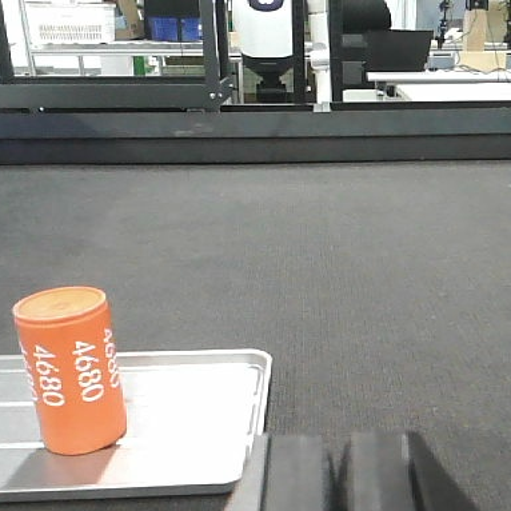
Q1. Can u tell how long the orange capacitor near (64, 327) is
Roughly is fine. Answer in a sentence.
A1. I'd guess 9 cm.

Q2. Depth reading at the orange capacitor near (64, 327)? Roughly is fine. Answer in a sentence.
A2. Its depth is about 33 cm.

